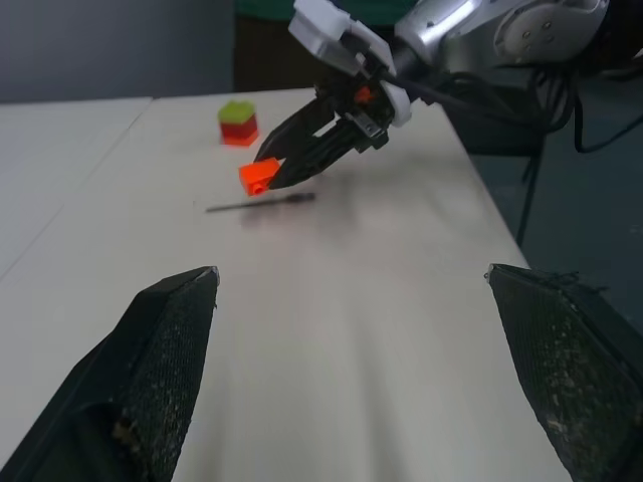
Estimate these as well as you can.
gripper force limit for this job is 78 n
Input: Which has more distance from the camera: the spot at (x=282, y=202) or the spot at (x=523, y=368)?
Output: The spot at (x=282, y=202) lies farther out.
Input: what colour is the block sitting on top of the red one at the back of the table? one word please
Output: green
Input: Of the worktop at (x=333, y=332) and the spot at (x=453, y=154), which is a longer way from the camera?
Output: Probably the spot at (x=453, y=154).
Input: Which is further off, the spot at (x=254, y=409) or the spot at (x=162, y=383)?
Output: Looks like the spot at (x=254, y=409).
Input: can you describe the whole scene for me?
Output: a robot arm with a dark gripper is reaching over a white table and holding an orange block. behind it there's a small stack of coloured blocks, and a thin dark tool lies on the table. two dark gripper fingers show at the left and right edges of the view.
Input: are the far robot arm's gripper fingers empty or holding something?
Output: holding something
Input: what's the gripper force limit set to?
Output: the gripper force limit is 78 n.
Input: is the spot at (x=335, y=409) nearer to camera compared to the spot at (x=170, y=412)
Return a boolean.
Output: False
